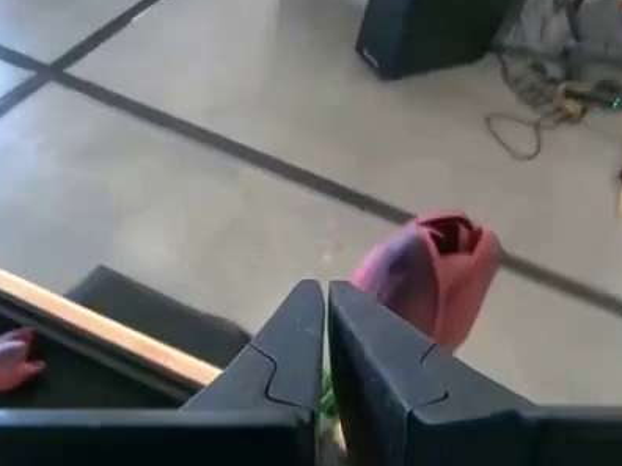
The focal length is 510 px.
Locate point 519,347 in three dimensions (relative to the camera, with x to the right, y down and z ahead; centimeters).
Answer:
(60.0, 33.1, 151.1)

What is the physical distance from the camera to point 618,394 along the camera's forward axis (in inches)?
58.05

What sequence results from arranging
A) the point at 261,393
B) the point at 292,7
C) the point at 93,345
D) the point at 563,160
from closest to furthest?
the point at 261,393 → the point at 93,345 → the point at 563,160 → the point at 292,7

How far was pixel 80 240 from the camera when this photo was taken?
56.96 inches

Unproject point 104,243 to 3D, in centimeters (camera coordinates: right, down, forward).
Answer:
(-60.1, 3.2, 145.5)

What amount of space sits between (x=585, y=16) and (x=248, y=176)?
207.8 centimetres

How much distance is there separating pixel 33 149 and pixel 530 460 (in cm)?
185.1

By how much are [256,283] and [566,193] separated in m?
1.259

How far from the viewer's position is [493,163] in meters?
1.994

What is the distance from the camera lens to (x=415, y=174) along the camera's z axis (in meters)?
1.878

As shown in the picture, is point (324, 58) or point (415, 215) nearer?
point (415, 215)

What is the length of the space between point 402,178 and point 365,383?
5.962 ft

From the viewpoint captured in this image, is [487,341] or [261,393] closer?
[261,393]

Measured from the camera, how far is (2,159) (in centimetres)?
156.9

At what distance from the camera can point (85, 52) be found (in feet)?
6.447

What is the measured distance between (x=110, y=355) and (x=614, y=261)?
1826 millimetres

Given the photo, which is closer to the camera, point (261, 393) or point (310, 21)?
point (261, 393)

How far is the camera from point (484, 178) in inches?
76.12

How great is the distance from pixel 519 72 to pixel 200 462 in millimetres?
2698

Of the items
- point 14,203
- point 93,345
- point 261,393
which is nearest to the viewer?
point 261,393

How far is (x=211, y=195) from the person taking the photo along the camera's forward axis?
1642 millimetres

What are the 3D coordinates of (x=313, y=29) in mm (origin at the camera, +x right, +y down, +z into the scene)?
(9, -955, 2359)

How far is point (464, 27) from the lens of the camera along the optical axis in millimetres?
2171
